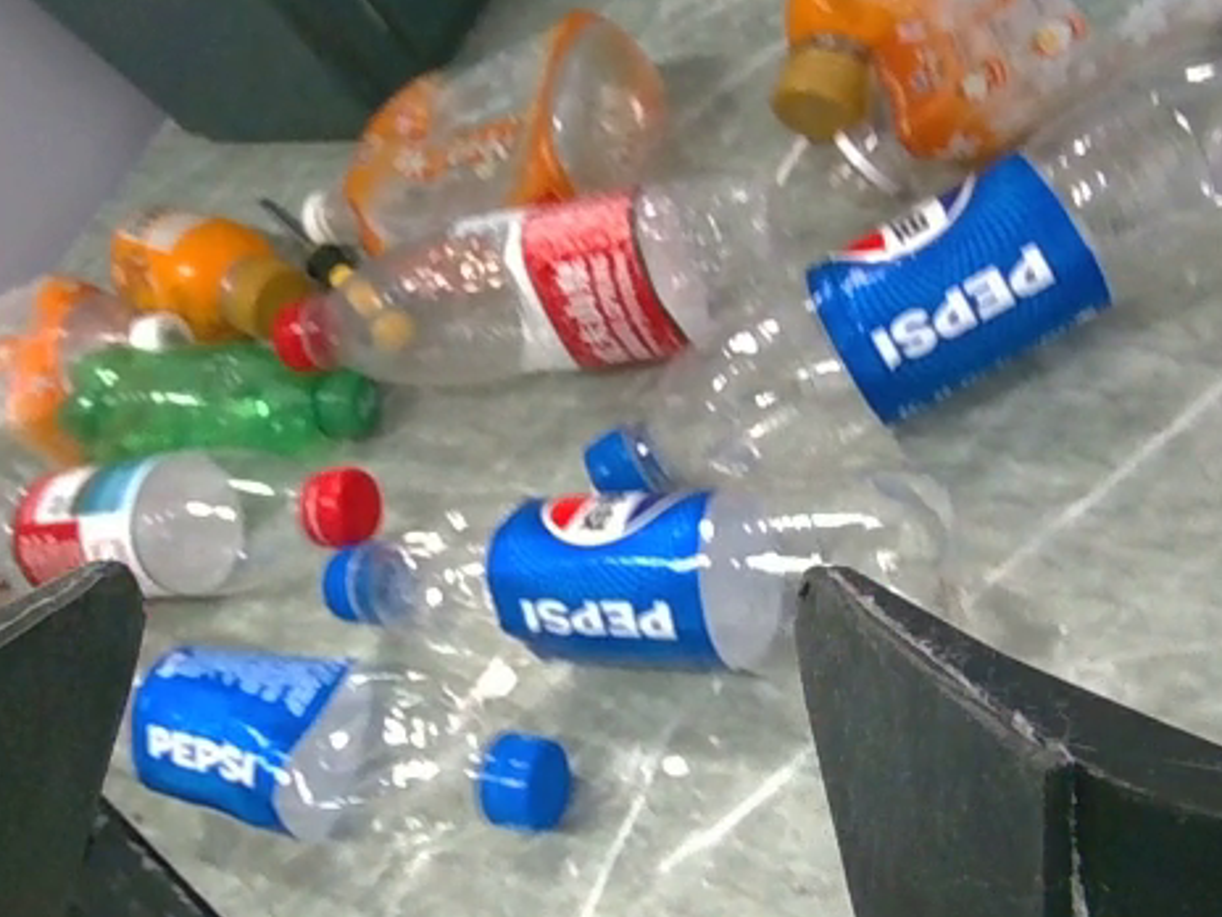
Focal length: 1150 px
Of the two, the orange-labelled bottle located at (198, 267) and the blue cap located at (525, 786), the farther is the orange-labelled bottle.
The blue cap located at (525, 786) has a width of 0.030 m.
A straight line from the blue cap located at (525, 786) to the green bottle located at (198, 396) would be 0.255 m long.
